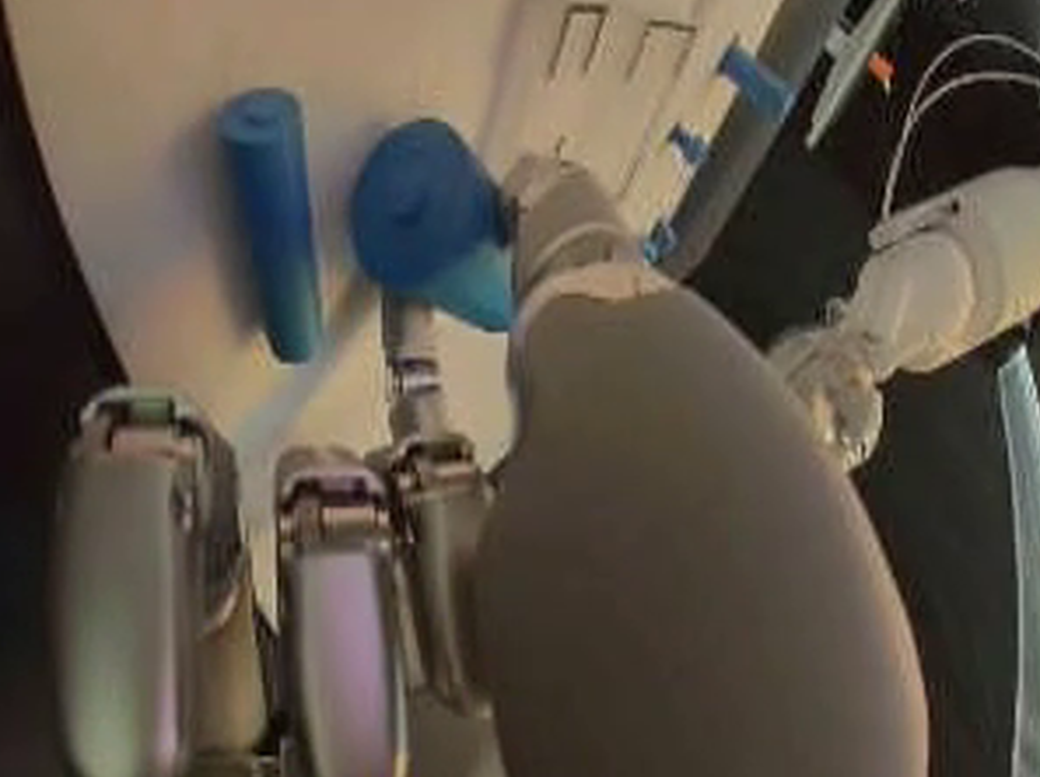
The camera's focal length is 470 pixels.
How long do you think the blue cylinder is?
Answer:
approx. 50 mm
